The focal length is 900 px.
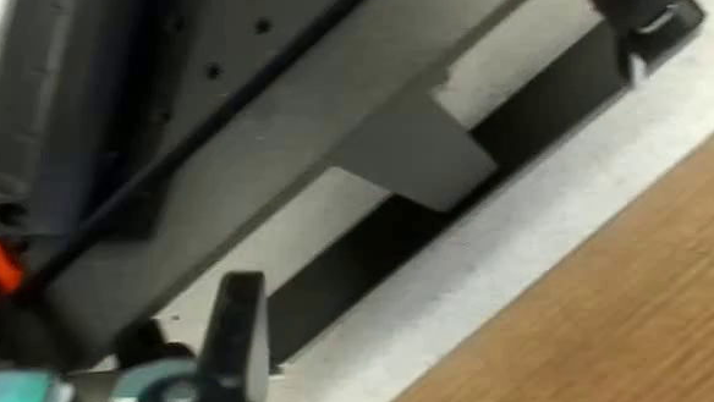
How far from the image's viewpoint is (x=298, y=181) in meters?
0.351

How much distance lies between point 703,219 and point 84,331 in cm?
24.3

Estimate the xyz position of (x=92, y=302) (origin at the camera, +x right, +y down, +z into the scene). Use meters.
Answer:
(-0.108, 0.042, 0.369)

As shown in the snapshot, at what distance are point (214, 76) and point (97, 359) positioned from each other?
0.125m

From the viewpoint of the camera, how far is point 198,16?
355 millimetres

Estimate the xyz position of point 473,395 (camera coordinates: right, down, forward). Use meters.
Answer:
(0.042, 0.069, 0.318)

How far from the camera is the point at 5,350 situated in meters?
0.349

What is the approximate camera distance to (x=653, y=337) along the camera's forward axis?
30.3cm

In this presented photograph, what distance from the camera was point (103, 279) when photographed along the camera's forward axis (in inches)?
14.48

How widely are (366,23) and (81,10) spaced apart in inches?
4.09

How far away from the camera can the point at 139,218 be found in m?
0.365

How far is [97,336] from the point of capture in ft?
1.205

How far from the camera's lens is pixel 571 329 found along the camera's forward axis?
0.312 meters

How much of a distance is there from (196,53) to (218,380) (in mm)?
257

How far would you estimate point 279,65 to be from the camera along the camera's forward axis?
1.138ft

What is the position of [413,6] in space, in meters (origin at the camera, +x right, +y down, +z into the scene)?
(0.021, -0.073, 0.338)
